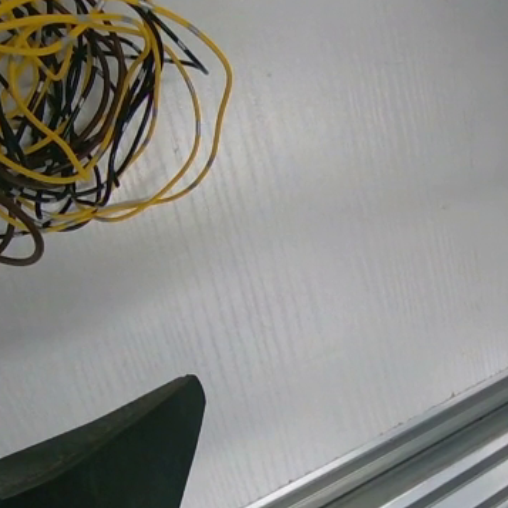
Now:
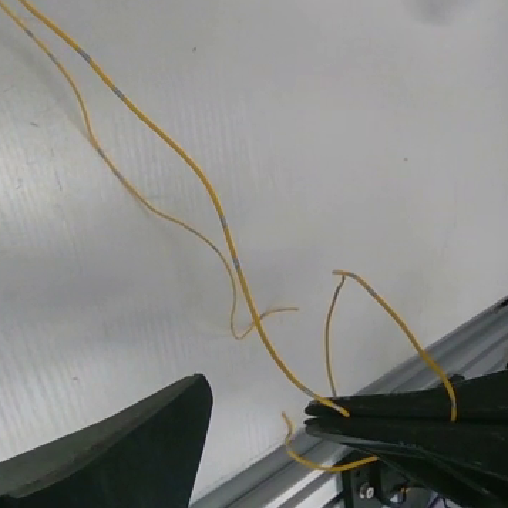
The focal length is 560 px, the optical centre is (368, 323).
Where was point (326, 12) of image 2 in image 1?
out of view
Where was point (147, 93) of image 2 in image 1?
out of view
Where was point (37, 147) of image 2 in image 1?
out of view
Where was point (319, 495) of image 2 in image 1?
out of view
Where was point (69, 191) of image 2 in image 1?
[454, 2]
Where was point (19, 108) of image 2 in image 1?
out of view
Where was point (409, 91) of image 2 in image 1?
out of view
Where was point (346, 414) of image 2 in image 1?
moved
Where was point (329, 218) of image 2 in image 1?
out of view
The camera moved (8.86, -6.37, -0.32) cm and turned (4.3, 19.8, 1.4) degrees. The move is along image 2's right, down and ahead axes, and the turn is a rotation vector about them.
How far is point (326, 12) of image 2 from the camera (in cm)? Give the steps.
Same point in image 1: out of view, so can't triangulate
Depth ≈ 37.8 cm
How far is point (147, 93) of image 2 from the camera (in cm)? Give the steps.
Same point in image 1: out of view, so can't triangulate
Depth ≈ 28.7 cm
